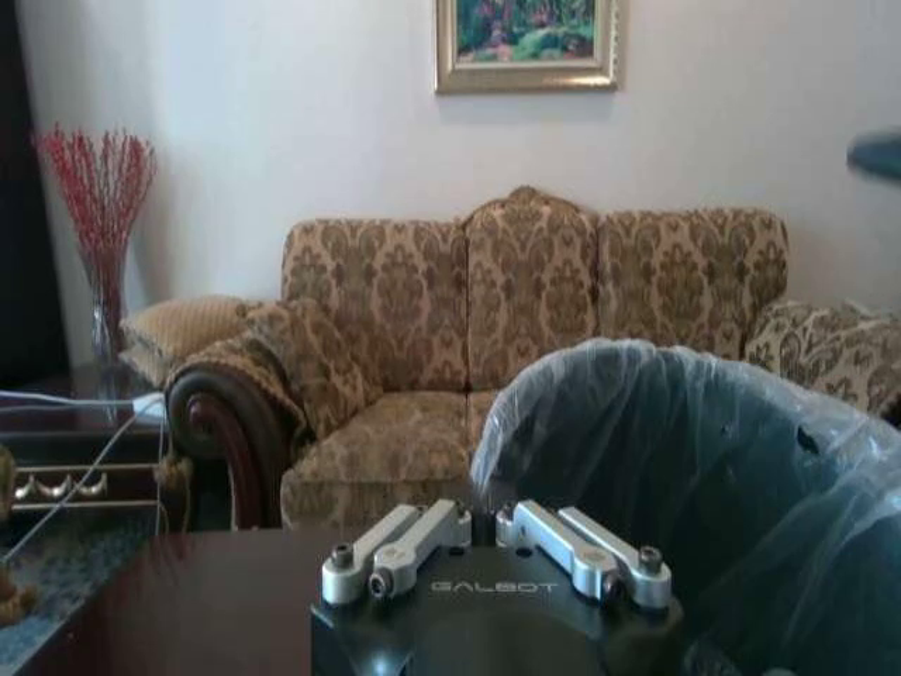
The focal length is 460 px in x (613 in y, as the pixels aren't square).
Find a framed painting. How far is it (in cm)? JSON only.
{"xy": [499, 45], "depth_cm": 199.5}
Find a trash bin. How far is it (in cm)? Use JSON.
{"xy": [762, 485], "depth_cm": 27.0}
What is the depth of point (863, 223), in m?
2.067
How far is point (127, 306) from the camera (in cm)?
212.5
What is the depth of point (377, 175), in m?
2.074
